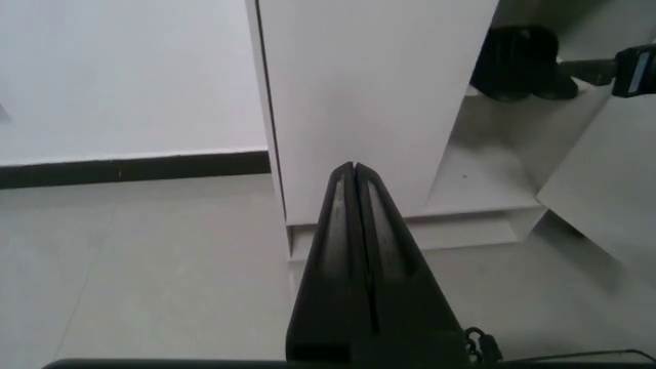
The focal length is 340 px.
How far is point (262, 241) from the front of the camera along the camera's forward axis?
592 millimetres

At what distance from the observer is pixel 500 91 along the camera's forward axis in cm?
40.1

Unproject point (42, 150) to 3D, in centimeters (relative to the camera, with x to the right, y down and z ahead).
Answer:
(-50.5, -6.9, 59.5)

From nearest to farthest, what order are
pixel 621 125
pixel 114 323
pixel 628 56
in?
pixel 628 56 → pixel 621 125 → pixel 114 323

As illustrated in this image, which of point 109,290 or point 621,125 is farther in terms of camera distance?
point 109,290

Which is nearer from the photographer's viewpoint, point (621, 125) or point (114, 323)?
point (621, 125)

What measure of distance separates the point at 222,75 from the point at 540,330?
653 millimetres

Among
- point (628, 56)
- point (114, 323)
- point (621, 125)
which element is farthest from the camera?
point (114, 323)

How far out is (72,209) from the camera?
62.2 cm

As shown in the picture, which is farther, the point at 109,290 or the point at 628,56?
the point at 109,290

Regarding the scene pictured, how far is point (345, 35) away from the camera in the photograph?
0.291 m

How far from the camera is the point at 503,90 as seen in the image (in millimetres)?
401

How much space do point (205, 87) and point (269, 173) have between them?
0.685 feet

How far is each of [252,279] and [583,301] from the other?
1.834ft

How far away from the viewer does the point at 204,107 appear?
1.873 ft

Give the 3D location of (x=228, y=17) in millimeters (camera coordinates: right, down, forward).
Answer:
(-137, -245, 475)

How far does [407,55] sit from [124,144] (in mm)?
531

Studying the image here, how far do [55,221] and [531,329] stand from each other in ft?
2.765

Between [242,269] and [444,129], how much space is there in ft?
1.265

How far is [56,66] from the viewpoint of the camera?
0.499 metres

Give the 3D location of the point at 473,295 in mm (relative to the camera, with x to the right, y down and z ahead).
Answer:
(250, 179, 554)

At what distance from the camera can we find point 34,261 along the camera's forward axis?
561 millimetres

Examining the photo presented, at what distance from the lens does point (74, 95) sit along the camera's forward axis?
534 millimetres
